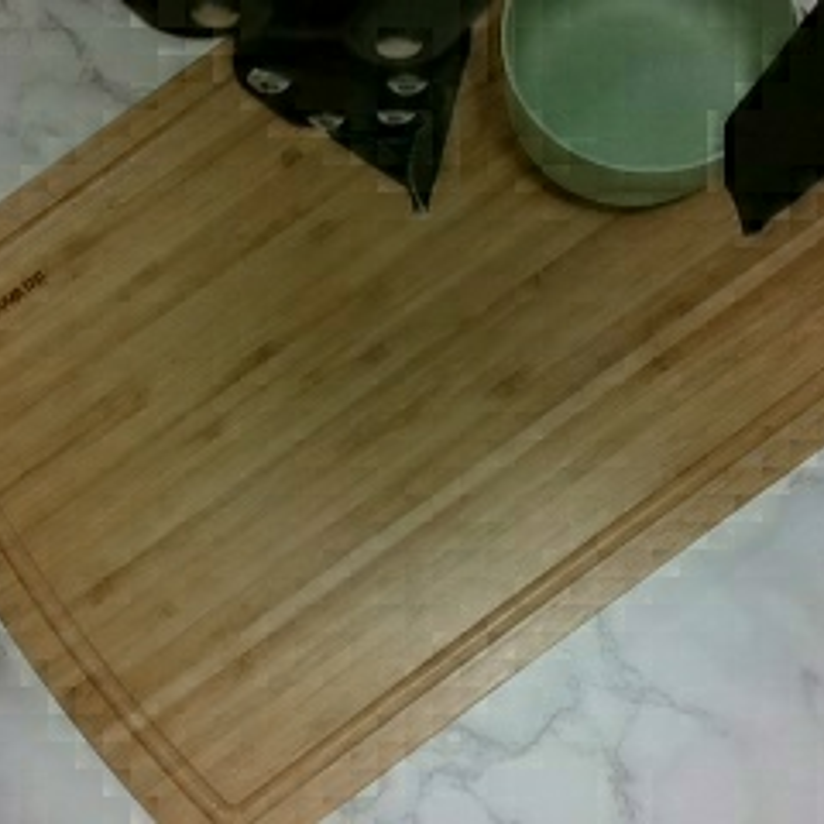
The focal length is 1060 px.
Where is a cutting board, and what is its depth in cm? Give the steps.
Location: (410, 465)
Endpoints: (213, 52), (615, 596)
Span in pixels = √((615 - 213)² + (596 - 52)²) = 676 px
Actual span ≈ 30.2 cm
Distance = focal length · actual span / span in pixels = 1060 · 30.2 / 676 = 47.4 cm
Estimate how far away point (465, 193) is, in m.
0.464
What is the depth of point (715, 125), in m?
0.454
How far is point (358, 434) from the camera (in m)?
0.448
